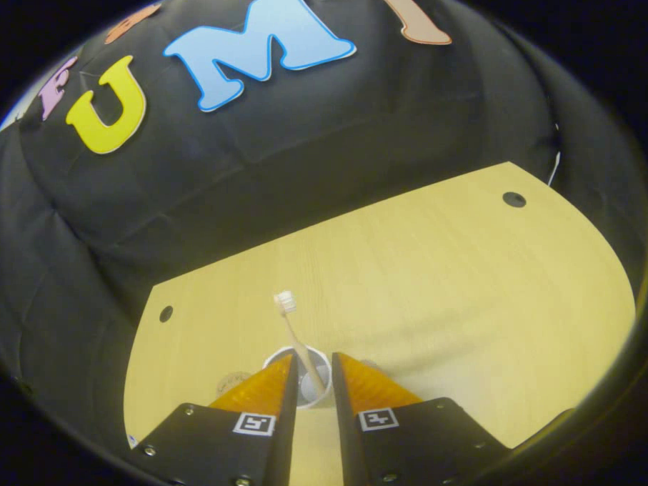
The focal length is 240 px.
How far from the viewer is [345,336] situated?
0.295m

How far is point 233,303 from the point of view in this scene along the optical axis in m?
0.413

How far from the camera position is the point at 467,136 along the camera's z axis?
1.485 ft

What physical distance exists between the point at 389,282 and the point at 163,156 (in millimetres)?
567

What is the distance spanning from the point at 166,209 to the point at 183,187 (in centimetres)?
9.2

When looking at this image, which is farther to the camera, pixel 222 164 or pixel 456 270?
pixel 222 164

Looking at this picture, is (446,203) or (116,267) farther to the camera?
(116,267)

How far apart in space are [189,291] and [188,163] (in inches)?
14.04

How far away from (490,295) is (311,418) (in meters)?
0.305

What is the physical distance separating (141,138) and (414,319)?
68.4 centimetres

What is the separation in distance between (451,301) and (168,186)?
2.109ft

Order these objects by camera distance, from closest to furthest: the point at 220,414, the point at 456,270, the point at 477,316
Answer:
the point at 220,414 → the point at 477,316 → the point at 456,270

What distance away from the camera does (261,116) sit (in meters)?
0.387

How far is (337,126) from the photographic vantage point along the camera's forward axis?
423 millimetres

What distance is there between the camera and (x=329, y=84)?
0.355 m

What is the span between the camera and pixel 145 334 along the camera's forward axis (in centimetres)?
41.6

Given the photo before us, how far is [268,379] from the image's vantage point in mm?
105

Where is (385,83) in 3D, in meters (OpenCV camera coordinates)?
(0.136, -0.381, 0.358)

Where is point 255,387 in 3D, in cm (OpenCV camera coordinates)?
(-3.5, 8.7, 9.4)

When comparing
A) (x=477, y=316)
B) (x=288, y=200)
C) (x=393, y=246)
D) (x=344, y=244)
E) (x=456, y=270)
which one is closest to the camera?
(x=477, y=316)

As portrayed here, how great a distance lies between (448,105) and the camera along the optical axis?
1.288ft

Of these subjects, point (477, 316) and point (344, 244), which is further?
point (344, 244)

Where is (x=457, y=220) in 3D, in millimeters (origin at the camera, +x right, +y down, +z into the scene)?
(257, -51, 384)
